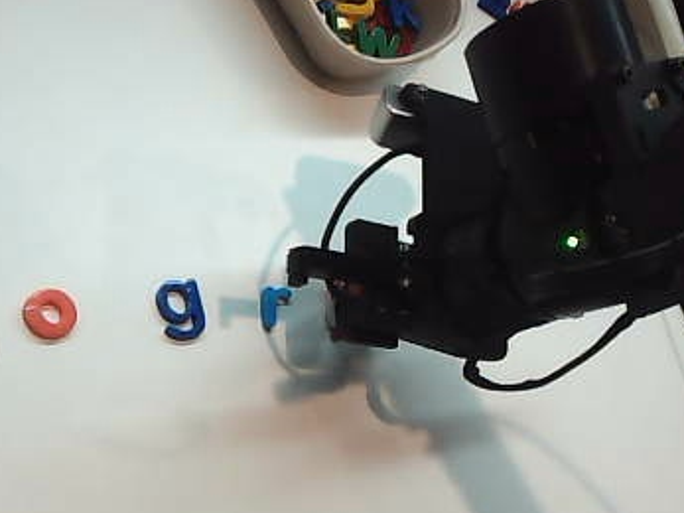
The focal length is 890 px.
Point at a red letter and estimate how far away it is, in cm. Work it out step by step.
Pixel: (46, 298)
Edge pixels: (31, 295), (67, 332)
Size in the image = √((67 - 31)² + (332 - 295)²) = 52 px
Physical size ≈ 2.4 cm
Depth = focal length × physical size / size in the image = 890 × 2.4 / 52 = 41.1 cm
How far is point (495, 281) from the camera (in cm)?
36.8
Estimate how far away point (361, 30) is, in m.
0.565
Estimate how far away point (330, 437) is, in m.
0.480
